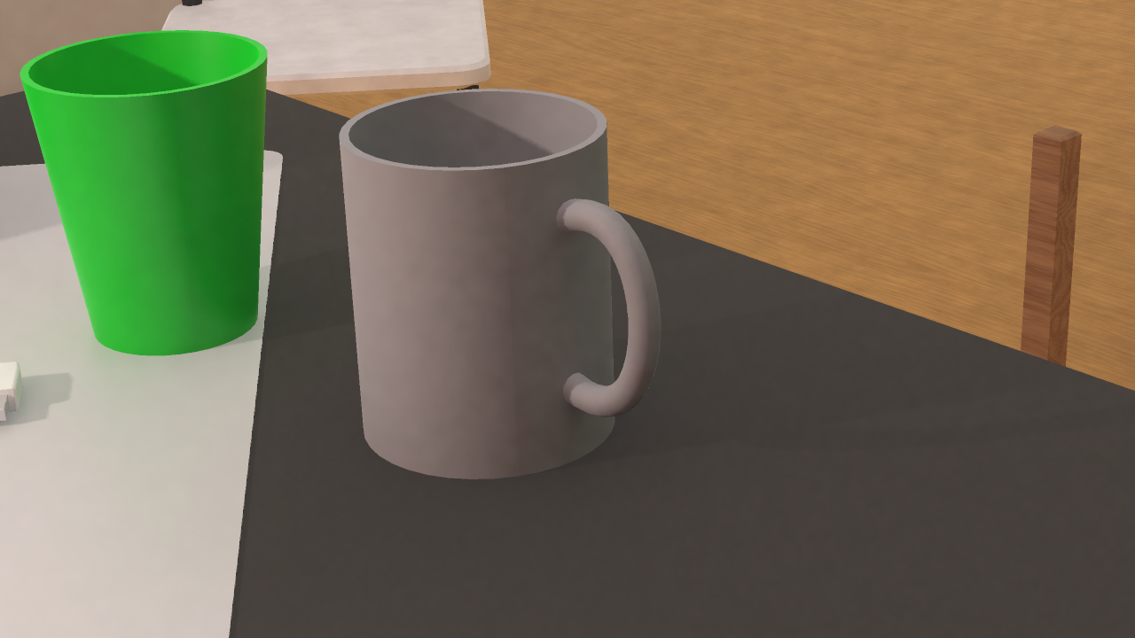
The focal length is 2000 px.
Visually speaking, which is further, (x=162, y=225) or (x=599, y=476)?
(x=162, y=225)

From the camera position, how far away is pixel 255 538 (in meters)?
0.61

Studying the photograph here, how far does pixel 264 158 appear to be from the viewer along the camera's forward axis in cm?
95.0

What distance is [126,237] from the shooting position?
0.71 meters

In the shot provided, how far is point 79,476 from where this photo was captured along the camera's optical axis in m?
0.65

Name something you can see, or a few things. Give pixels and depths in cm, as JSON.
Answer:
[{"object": "mug", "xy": [490, 282], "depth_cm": 61.5}]

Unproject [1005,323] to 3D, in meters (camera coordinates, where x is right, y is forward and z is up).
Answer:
(0.622, 2.841, -0.007)

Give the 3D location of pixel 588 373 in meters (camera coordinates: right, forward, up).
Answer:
(0.007, 0.645, -0.018)

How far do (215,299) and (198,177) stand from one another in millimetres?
51

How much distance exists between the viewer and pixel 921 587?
22.46 inches

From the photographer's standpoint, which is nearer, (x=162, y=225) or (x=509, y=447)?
(x=509, y=447)

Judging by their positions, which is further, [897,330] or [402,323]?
[897,330]

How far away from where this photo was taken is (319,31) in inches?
104.97

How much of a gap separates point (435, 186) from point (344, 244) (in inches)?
9.63

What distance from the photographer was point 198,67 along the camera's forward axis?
0.77 meters

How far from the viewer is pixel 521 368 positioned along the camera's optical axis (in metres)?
0.63

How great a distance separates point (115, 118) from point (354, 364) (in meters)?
0.12

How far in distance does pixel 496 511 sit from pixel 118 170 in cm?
19.2
